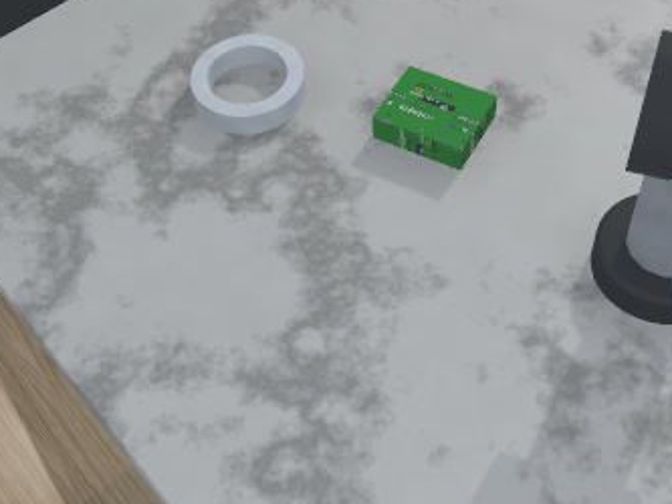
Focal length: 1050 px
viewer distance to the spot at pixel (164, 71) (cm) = 102.1
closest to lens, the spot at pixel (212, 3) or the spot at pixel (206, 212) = spot at pixel (206, 212)
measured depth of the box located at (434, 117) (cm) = 92.6
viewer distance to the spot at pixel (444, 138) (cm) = 91.2
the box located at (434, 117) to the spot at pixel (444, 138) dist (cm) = 2.5
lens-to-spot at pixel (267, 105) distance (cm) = 95.3
